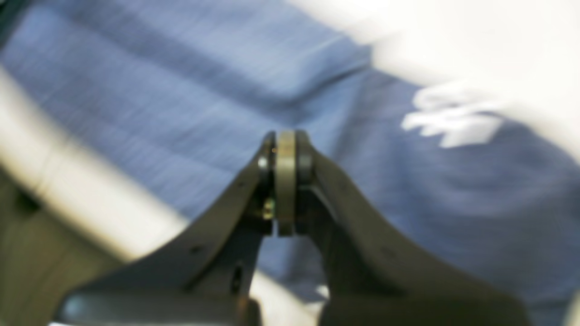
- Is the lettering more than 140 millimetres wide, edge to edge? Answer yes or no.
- No.
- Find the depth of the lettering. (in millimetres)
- 173 millimetres.
